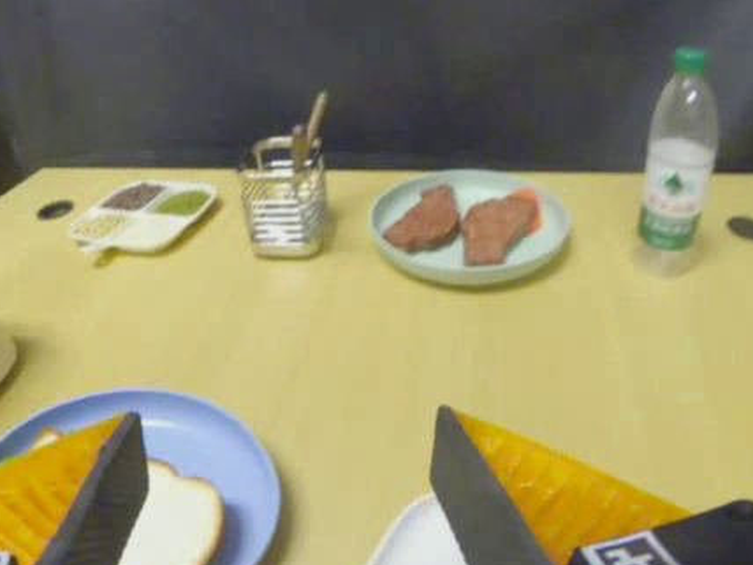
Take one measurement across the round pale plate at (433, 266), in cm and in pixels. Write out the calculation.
Actual size ≈ 21.2 cm
Opposite edges: (372, 227), (569, 227)
Size in pixels = 569 - 372 = 197 px
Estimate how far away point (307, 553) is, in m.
0.27
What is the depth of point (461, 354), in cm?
43.2
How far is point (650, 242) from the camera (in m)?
0.47
